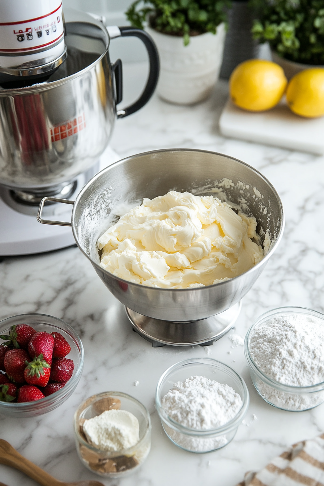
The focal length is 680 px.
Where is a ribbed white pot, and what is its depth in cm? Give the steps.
Pixel: (188, 65)
Edges: (167, 100), (220, 24)
Size in the image = √((220 − 167)² + (100 − 24)²) = 93 px
Physical size ≈ 13.8 cm
Distance = focal length × physical size / size in the image = 680 × 13.8 / 93 = 100.9 cm
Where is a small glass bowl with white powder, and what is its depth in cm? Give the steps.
Pixel: (201, 403)
Edges: (200, 357), (202, 452)
Size in the image = √((202 − 200)² + (452 − 357)²) = 95 px
Physical size ≈ 8.9 cm
Distance = focal length × physical size / size in the image = 680 × 8.9 / 95 = 63.7 cm
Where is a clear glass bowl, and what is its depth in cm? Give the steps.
Pixel: (194, 434)
Edges: (199, 452), (202, 357)
Size in the image = √((202 − 199)² + (452 − 357)²) = 95 px
Physical size ≈ 9.0 cm
Distance = focal length × physical size / size in the image = 680 × 9.0 / 95 = 64.4 cm
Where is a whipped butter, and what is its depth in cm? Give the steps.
Pixel: (180, 243)
Edges: (99, 246), (256, 238)
Size in the image = √((256 − 99)² + (246 − 238)²) = 157 px
Physical size ≈ 17.0 cm
Distance = focal length × physical size / size in the image = 680 × 17.0 / 157 = 73.6 cm
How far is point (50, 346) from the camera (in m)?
0.68
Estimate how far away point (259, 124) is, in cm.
100.4
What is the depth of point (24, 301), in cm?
78.4
